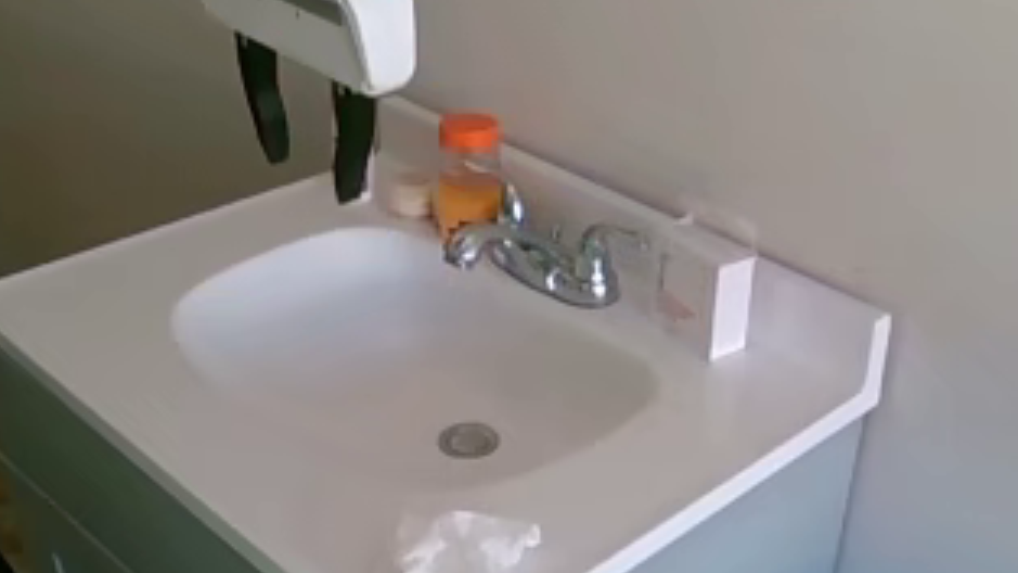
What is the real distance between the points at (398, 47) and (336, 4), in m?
0.046
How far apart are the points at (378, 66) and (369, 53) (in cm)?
1.1
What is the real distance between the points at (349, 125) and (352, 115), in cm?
0.7
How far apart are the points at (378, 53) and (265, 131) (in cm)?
17.1
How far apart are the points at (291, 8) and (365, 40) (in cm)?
8.1
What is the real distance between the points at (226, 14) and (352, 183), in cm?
14.6
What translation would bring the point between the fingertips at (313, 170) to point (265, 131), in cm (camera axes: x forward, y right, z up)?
0.2, -3.6, 2.9
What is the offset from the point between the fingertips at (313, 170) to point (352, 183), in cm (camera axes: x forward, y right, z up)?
-3.2, 3.5, -1.6
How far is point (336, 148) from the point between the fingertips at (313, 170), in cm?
6.0
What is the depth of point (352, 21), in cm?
79.0
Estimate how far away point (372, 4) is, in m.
0.788
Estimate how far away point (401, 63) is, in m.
0.819
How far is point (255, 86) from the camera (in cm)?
92.1
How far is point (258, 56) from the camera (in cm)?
90.3
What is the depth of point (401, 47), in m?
0.814
